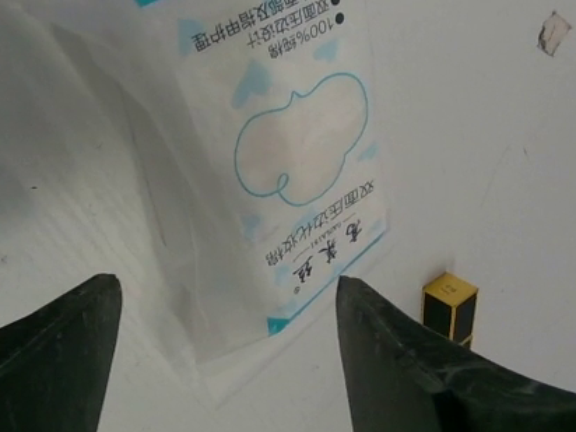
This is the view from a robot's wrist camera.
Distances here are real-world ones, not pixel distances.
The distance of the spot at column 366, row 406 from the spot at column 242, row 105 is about 0.081 m.
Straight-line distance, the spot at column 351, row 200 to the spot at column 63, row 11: 0.107 m.
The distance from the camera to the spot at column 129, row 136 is 0.174 m.
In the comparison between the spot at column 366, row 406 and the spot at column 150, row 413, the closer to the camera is the spot at column 366, row 406.
